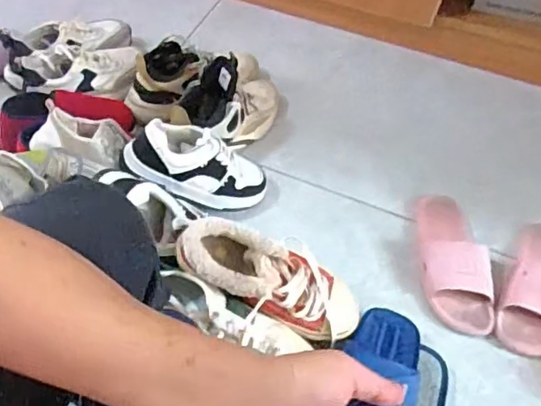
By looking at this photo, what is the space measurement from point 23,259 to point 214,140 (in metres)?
0.581

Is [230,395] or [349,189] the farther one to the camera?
[349,189]

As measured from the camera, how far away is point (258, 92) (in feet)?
3.444

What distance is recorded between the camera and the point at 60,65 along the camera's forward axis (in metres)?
0.990

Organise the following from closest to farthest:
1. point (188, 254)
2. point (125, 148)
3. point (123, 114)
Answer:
point (188, 254) → point (125, 148) → point (123, 114)

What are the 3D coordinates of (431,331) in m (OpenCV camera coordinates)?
(0.229, 0.185, 0.865)

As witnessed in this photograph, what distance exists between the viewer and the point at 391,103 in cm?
115.2

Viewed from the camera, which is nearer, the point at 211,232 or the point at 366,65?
the point at 211,232

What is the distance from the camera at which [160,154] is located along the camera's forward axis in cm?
80.5

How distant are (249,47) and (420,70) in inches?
15.14

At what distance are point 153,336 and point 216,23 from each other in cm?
115.5

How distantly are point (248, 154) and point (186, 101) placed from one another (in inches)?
5.87

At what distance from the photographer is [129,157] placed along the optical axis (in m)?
0.822

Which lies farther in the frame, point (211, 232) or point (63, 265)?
point (211, 232)

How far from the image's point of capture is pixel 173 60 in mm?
998

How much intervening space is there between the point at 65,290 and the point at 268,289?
36.6 centimetres

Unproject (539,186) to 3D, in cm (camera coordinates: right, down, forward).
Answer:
(48.2, -3.3, 109.0)

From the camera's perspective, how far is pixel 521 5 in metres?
1.171

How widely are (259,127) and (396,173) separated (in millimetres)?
257

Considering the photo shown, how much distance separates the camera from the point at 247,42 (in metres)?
1.302

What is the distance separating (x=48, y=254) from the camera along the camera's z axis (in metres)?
0.298

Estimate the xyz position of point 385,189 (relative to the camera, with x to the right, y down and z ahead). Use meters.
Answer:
(0.195, -0.026, 1.002)

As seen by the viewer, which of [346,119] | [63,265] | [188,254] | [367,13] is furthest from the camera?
[367,13]
